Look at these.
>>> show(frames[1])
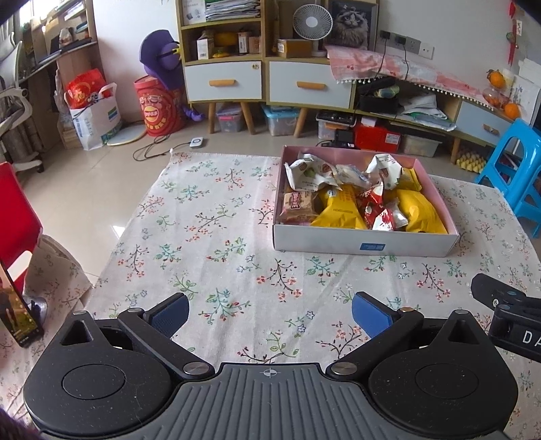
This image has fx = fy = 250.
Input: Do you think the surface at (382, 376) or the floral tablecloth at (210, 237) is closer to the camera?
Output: the surface at (382, 376)
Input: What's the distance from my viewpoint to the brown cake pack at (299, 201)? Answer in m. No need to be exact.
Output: 0.31 meters
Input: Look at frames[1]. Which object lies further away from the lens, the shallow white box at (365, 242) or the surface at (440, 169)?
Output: the surface at (440, 169)
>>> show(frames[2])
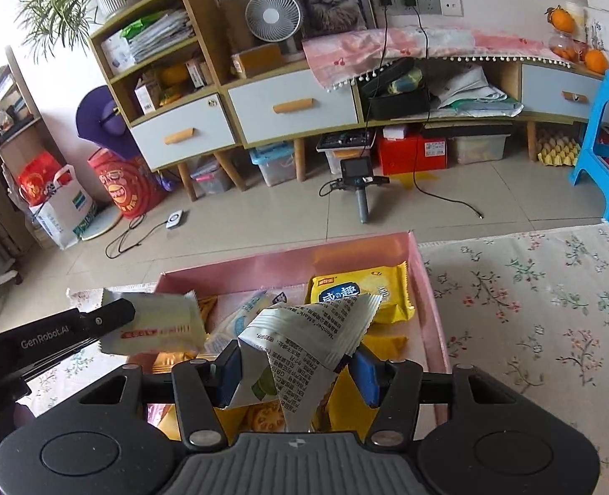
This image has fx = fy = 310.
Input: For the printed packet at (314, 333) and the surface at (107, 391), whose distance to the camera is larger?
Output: the printed packet at (314, 333)
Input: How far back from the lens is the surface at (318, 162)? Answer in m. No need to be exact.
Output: 1.10 meters
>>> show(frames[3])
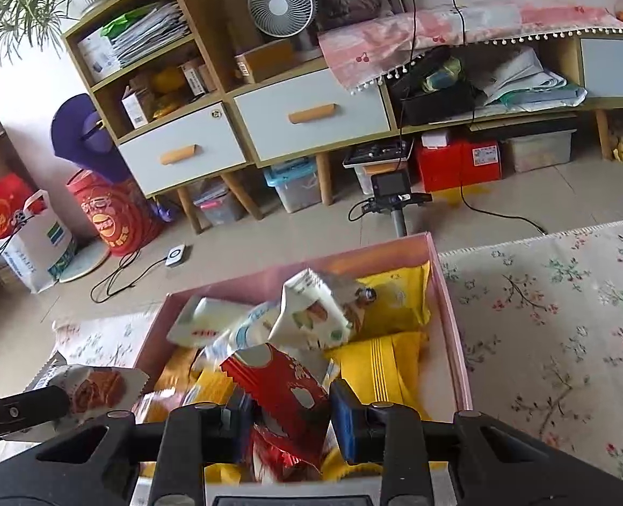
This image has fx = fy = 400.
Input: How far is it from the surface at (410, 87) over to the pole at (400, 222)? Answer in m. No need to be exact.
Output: 0.34 meters
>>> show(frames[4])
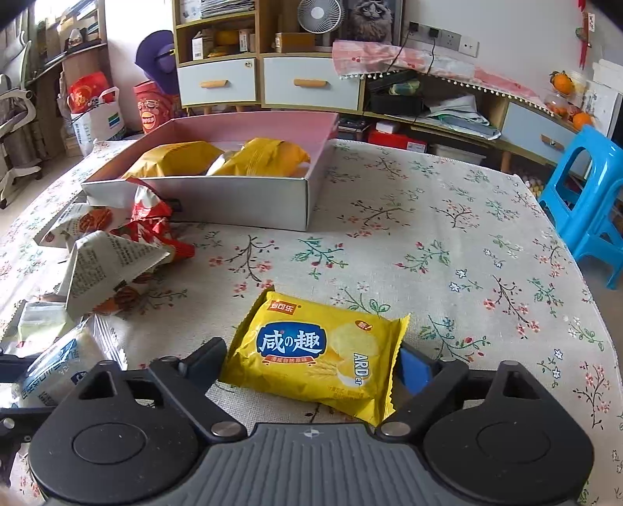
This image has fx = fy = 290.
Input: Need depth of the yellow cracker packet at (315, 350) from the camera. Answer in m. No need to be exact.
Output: 0.13 meters
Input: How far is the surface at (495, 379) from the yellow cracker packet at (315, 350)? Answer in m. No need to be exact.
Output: 0.08 meters
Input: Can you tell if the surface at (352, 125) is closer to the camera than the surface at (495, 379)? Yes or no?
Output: no
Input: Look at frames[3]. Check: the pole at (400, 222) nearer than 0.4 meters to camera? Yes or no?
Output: no
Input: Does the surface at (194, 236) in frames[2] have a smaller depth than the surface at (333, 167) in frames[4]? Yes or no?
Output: no
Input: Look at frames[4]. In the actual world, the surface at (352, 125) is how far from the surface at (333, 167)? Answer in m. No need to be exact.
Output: 0.82 meters
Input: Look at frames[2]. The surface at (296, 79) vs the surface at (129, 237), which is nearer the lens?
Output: the surface at (296, 79)
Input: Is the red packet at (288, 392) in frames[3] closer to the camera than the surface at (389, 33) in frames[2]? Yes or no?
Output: yes
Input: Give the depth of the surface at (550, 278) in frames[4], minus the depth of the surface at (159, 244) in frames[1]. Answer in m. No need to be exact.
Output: -0.13 meters
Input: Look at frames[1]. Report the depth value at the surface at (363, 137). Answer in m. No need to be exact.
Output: 1.08 meters
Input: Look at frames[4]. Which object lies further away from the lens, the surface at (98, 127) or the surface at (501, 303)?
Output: the surface at (98, 127)
